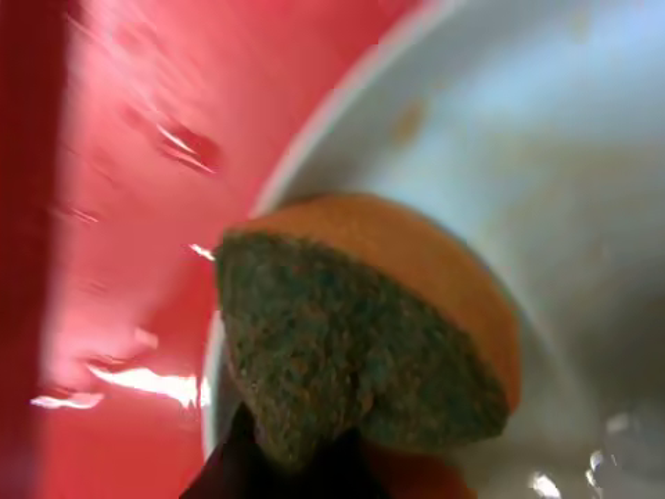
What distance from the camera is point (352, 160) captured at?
0.089 m

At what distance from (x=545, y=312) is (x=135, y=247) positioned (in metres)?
0.090

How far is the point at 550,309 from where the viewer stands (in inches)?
3.67

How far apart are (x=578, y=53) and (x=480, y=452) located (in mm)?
81

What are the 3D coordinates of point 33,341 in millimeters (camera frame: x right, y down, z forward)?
(-78, 24, 110)

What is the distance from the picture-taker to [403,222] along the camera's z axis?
0.086m

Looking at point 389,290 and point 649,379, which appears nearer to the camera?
point 389,290

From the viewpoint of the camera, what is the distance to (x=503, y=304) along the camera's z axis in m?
0.092

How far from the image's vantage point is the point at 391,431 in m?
0.082

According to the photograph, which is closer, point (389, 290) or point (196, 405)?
point (389, 290)

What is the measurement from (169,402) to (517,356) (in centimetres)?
8.2

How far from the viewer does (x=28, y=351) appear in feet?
0.362

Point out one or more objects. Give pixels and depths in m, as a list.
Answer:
- sponge [359,345]: 0.072 m

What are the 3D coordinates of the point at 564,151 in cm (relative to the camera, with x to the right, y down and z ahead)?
(4.2, -1.8, 8.6)

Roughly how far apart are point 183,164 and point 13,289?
57 millimetres

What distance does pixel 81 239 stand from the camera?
4.02 inches

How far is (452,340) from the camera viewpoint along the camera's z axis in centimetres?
7.6
